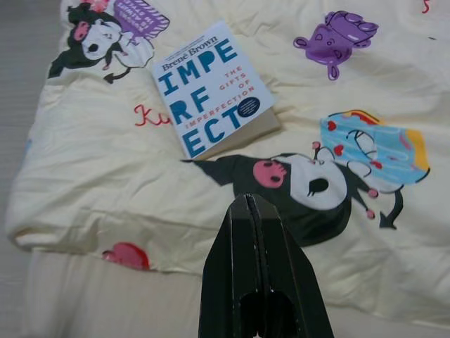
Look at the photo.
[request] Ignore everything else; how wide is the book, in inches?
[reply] 5.5 in.
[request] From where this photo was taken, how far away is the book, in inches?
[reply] 16.5 in.
